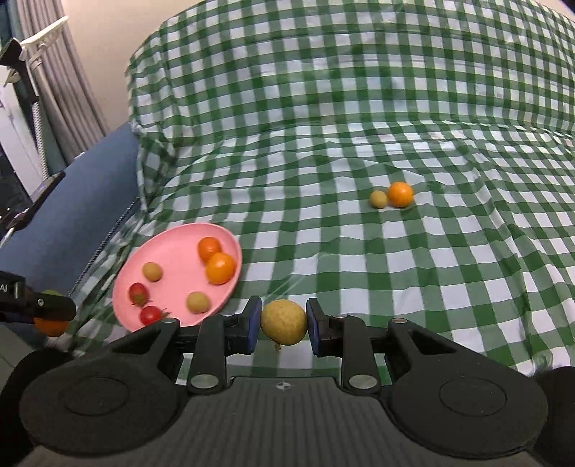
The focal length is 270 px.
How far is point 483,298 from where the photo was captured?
9.35 inches

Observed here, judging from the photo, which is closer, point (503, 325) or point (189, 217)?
point (503, 325)

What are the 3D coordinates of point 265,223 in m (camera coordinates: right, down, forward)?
(-0.030, -0.027, 0.416)

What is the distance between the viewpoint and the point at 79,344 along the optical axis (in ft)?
0.92

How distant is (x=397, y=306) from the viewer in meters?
0.26

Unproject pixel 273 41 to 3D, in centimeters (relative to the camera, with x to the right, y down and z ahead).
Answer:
(-2.6, -46.7, 50.4)

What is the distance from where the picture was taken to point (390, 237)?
13.24 inches

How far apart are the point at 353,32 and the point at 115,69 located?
2.855 feet

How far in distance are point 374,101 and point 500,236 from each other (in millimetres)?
433

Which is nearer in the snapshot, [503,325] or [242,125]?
[503,325]

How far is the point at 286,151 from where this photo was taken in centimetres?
55.3

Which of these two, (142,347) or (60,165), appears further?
(60,165)

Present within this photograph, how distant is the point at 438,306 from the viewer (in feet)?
0.81

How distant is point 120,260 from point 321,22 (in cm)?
65.5

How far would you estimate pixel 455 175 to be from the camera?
396 mm

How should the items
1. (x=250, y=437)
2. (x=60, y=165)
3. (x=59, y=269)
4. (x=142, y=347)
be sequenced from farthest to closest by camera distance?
1. (x=60, y=165)
2. (x=59, y=269)
3. (x=142, y=347)
4. (x=250, y=437)

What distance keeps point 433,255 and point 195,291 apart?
1.002ft

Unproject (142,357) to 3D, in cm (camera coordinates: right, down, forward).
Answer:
(-4.0, 3.3, 6.4)

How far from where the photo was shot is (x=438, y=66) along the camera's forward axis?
1.549ft

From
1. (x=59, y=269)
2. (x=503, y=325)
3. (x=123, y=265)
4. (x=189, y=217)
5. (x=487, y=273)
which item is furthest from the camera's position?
(x=189, y=217)

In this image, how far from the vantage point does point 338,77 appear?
53.3 centimetres

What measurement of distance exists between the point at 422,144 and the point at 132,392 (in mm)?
591

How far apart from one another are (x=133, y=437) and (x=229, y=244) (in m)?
0.34
